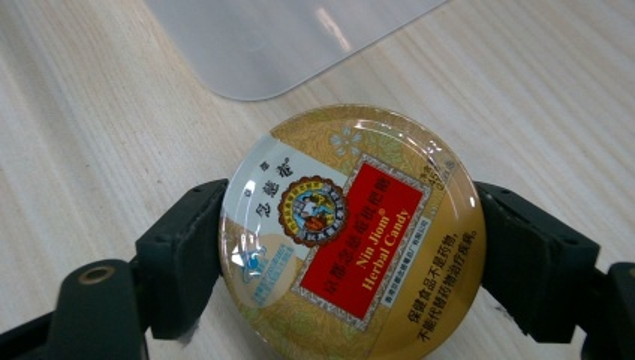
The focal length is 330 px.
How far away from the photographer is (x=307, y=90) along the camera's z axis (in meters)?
0.133

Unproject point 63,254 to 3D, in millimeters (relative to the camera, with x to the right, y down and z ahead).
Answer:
(-90, 27, 115)

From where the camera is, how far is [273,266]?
7.4 centimetres

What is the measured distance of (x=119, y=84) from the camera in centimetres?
13.2

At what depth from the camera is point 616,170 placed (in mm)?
128

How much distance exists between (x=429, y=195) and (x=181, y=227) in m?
0.055

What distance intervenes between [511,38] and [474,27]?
1.7 cm

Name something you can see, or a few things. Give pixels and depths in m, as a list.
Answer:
- round gold candy tin (352, 231): 0.075 m

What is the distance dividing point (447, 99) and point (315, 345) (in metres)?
0.107

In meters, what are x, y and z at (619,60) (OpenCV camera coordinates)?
(0.131, -0.051, 0.140)

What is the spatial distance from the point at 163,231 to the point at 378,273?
4.7cm

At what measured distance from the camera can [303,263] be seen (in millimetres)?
74

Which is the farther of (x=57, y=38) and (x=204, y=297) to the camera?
(x=57, y=38)

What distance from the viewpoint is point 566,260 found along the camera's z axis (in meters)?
0.061

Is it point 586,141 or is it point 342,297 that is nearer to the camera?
point 342,297

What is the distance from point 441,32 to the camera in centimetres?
14.1

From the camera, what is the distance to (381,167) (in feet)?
0.254

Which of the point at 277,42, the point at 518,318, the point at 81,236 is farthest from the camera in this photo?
the point at 277,42
